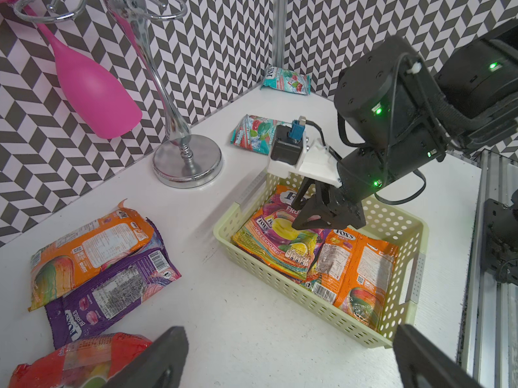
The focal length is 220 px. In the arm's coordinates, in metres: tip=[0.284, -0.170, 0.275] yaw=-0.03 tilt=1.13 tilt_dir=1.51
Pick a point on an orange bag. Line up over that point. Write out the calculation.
Orange bag: at (97, 244)
Going straight down, the gripper lands at: (268, 368)
Error right in the picture ≈ -0.268 m
Error up in the picture ≈ 0.143 m
Picture right, in the arm's axes = (cos(yaw), sin(yaw)) = (cos(-0.03), sin(-0.03)) = (1.000, -0.030)
Picture up, in the arm's axes = (-sin(yaw), cos(yaw)) = (0.030, 1.000)
Move = error right × picture right + error up × picture up = -0.268 × (1.000, -0.030) + 0.143 × (0.030, 1.000) = (-0.264, 0.151) m
Goal = tip + move = (0.284, -0.170) + (-0.264, 0.151) = (0.020, -0.019) m
Distance to move = √((-0.264)² + 0.151²) = 0.304 m
Lined up already (within 0.02 m)? 0.304 ≥ 0.02, so no
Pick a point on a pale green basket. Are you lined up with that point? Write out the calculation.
Pale green basket: at (392, 226)
Going straight down, the gripper lands at: (268, 368)
Error right in the picture ≈ 0.215 m
Error up in the picture ≈ 0.195 m
Picture right, in the arm's axes = (cos(yaw), sin(yaw)) = (cos(-0.03), sin(-0.03)) = (1.000, -0.030)
Picture up, in the arm's axes = (-sin(yaw), cos(yaw)) = (0.030, 1.000)
Move = error right × picture right + error up × picture up = 0.215 × (1.000, -0.030) + 0.195 × (0.030, 1.000) = (0.221, 0.189) m
Goal = tip + move = (0.284, -0.170) + (0.221, 0.189) = (0.505, 0.019) m
Distance to move = √(0.221² + 0.189²) = 0.291 m
Lined up (within 0.02 m)? 0.291 ≥ 0.02, so no
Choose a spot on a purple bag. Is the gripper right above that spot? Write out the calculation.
Purple bag: at (82, 313)
Going straight down, the gripper lands at: (268, 368)
Error right in the picture ≈ -0.263 m
Error up in the picture ≈ 0.058 m
Picture right, in the arm's axes = (cos(yaw), sin(yaw)) = (cos(-0.03), sin(-0.03)) = (1.000, -0.030)
Picture up, in the arm's axes = (-sin(yaw), cos(yaw)) = (0.030, 1.000)
Move = error right × picture right + error up × picture up = -0.263 × (1.000, -0.030) + 0.058 × (0.030, 1.000) = (-0.261, 0.066) m
Goal = tip + move = (0.284, -0.170) + (-0.261, 0.066) = (0.023, -0.104) m
Distance to move = √((-0.261)² + 0.066²) = 0.269 m
Lined up (within 0.02 m)? 0.269 ≥ 0.02, so no
